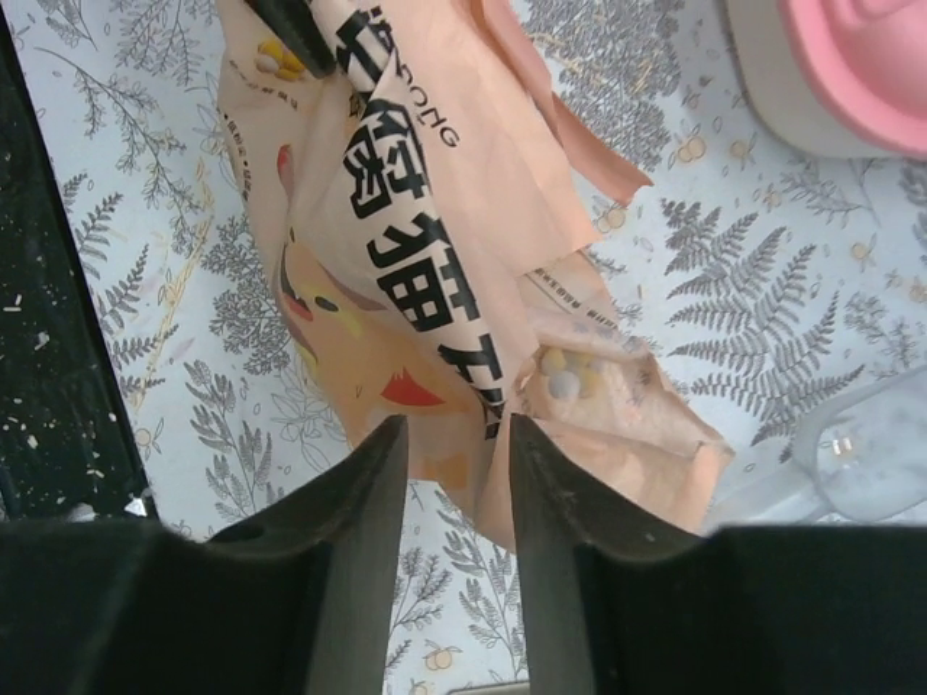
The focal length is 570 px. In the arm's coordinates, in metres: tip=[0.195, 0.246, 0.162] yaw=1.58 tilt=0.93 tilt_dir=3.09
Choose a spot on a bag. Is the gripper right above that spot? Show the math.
Bag: pixel (423, 230)
Going straight down, the gripper lands at: (456, 424)
Offset right in the image ~ -0.010 m
Offset up in the image ~ 0.047 m
Image right, in the arm's axes = (cos(yaw), sin(yaw)) = (cos(1.58), sin(1.58)) = (-0.009, 1.000)
Image up, in the arm's axes = (-sin(yaw), cos(yaw)) = (-1.000, -0.009)
Move = offset right * image right + offset up * image up = -0.010 * (-0.009, 1.000) + 0.047 * (-1.000, -0.009) = (-0.047, -0.010) m
Target = tip + move = (0.195, 0.246) + (-0.047, -0.010) = (0.148, 0.236) m
Length of the move = sqrt((-0.047)**2 + (-0.010)**2) = 0.048 m
Lined up (within 0.02 m)? 0.048 >= 0.02, so no
